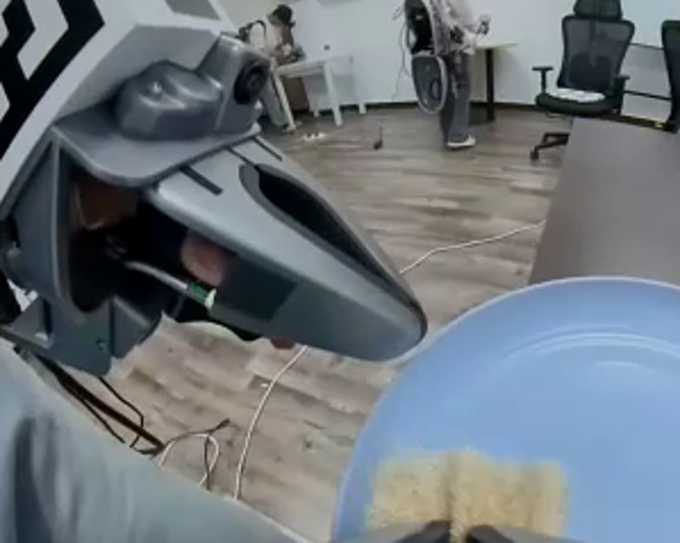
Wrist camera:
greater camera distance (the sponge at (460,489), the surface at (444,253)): surface at (444,253)
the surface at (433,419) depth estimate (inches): 6
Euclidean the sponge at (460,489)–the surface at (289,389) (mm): 1197
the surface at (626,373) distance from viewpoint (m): 0.12
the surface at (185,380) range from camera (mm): 1440
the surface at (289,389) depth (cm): 122
